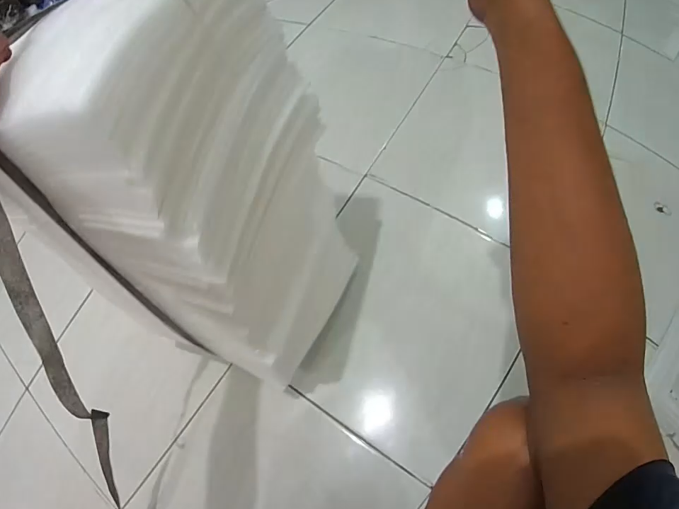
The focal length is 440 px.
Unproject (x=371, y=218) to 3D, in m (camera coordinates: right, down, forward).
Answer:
(0.058, -0.065, 0.791)

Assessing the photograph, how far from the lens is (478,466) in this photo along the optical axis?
281 mm

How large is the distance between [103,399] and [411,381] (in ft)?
1.928

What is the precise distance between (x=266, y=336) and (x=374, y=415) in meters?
0.265

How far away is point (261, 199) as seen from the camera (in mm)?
405

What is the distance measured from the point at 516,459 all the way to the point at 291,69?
1.399 ft

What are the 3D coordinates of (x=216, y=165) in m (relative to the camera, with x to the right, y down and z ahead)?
(-0.097, -0.073, 0.338)

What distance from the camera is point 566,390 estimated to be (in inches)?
9.16

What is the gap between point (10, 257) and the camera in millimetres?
346

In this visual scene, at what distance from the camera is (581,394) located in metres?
0.222

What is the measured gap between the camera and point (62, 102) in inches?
8.33

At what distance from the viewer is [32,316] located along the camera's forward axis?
1.268 feet

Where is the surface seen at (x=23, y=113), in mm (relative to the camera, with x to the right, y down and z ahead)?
(-201, -102, 221)

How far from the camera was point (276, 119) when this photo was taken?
41.9 centimetres

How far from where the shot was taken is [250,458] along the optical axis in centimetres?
64.1
